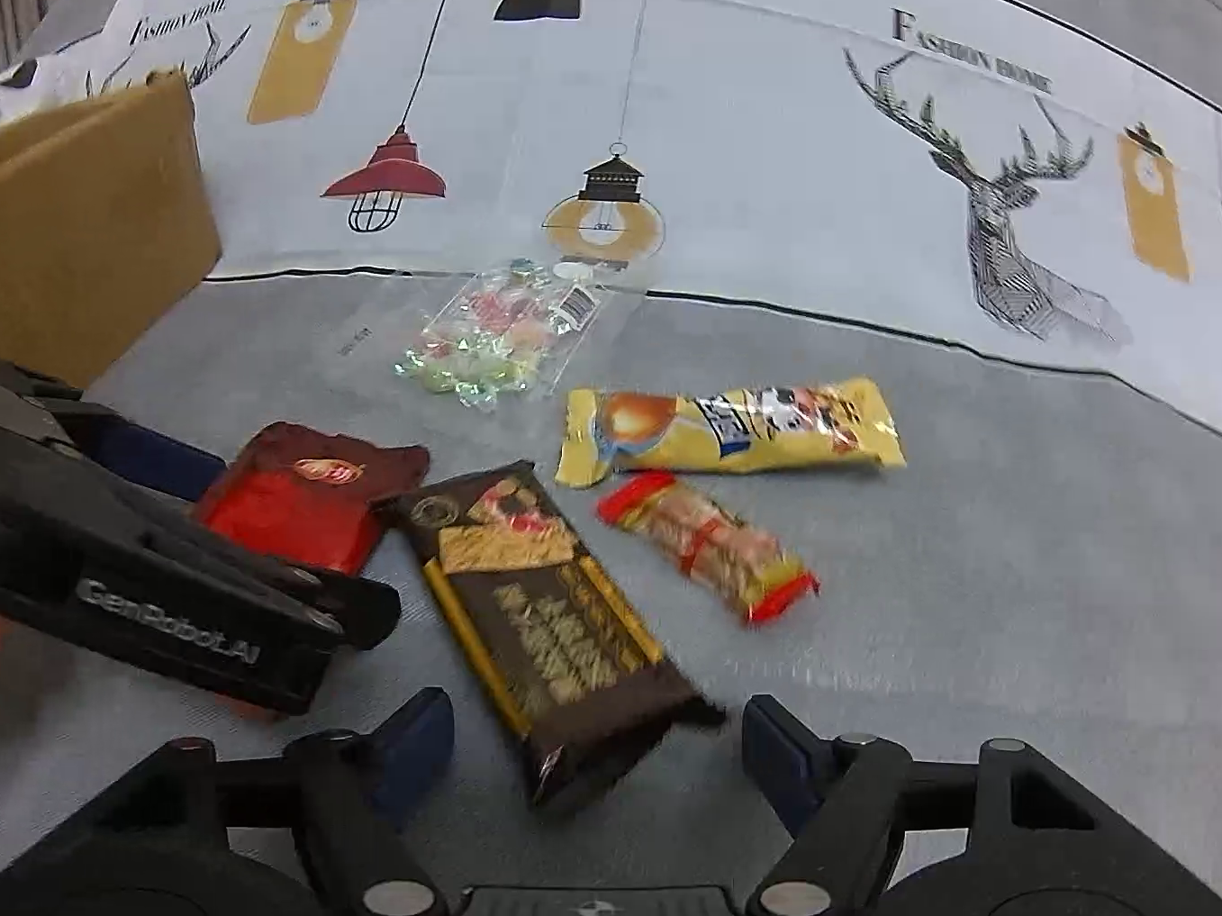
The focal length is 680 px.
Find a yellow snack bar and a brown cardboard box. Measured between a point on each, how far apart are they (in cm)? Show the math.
Yellow snack bar: at (741, 430), depth ≈ 22.2 cm
Brown cardboard box: at (71, 231), depth ≈ 22.2 cm
Gap in the image plane ≈ 32.5 cm
Depth gap = 22.2 - 22.2 = 0.0 cm
Total distance = sqrt(gap in the image plane^2 + depth gap^2) = sqrt(32.5^2 + 0.0^2) = 32.5 cm
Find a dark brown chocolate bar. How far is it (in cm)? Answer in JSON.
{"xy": [571, 666], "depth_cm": 16.0}
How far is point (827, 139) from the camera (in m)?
0.328
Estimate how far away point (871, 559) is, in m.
0.211
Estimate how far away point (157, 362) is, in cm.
27.8
